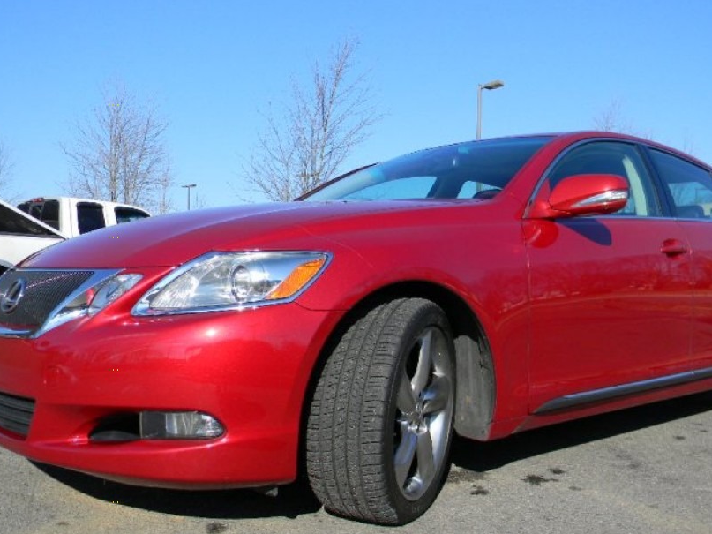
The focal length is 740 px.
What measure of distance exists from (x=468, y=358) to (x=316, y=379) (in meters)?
0.73

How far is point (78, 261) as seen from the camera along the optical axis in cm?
254

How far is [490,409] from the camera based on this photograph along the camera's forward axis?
2.77 m

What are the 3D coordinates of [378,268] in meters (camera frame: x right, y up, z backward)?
(0.08, -0.01, -2.41)

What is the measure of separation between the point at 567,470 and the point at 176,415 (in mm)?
1787

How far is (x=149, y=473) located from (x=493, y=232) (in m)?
1.51

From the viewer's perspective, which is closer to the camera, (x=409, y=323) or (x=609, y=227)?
(x=409, y=323)

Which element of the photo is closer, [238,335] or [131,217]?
[238,335]

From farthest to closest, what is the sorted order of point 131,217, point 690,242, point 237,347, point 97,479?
point 131,217 > point 690,242 > point 97,479 > point 237,347

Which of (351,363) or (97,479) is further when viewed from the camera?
(97,479)

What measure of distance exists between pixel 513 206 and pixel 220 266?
1.31m

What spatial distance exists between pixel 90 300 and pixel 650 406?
12.0ft

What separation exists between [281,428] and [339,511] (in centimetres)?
39

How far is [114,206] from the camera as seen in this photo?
443 inches

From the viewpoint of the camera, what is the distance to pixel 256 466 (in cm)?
219

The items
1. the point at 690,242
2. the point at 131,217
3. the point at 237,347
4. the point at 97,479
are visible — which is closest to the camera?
the point at 237,347

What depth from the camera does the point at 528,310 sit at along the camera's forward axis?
2.85 m

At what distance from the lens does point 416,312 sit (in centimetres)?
248

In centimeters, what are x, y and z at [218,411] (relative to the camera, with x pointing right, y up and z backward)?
(-39, -41, -215)

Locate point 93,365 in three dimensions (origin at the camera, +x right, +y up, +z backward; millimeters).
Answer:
(-760, -286, -2181)

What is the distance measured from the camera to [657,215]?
3703mm

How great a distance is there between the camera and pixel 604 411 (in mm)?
3243

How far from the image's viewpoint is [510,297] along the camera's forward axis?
2.79m
